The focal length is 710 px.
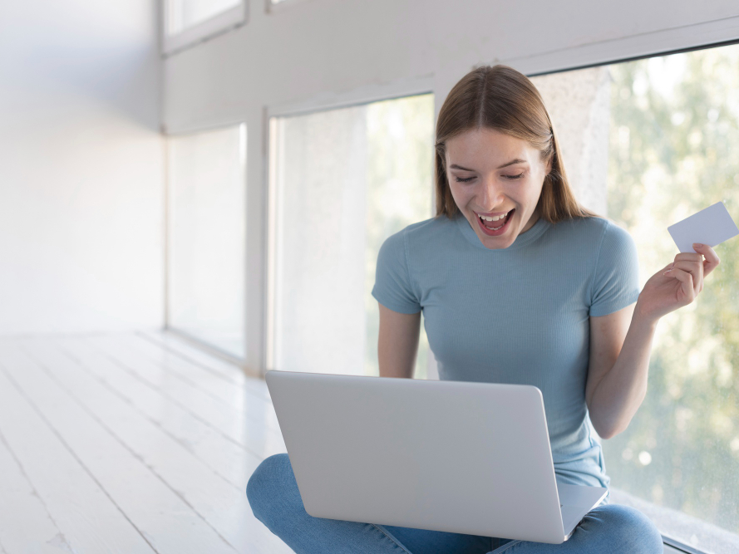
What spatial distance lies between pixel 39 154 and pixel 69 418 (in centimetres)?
240

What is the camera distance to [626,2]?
5.83 ft

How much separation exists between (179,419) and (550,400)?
1.93 metres

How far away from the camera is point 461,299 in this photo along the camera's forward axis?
1288 mm

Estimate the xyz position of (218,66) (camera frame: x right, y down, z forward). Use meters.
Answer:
(-0.85, -1.18, 3.95)

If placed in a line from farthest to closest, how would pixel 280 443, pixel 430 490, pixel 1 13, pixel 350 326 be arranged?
pixel 1 13, pixel 350 326, pixel 280 443, pixel 430 490

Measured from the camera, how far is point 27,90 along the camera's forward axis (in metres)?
4.47

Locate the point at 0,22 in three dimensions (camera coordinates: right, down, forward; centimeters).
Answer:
(-227, -157, 433)

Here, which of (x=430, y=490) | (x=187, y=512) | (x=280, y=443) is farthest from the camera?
(x=280, y=443)

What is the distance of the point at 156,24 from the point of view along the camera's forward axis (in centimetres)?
480

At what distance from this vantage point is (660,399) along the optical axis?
189 cm

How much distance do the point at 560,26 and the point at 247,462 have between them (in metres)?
1.65

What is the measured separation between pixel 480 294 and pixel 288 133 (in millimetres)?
2334

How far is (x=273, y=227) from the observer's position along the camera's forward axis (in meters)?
3.51

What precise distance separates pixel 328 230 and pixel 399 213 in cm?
49

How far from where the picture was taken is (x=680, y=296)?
1.06 metres

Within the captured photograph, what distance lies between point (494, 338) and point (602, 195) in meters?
0.97

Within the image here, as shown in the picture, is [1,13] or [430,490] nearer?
[430,490]

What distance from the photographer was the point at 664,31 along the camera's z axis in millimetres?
1710

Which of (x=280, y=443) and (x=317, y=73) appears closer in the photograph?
(x=280, y=443)

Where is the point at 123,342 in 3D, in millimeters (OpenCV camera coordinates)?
(-1548, 413, 4432)

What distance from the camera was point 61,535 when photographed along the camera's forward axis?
1.78 m
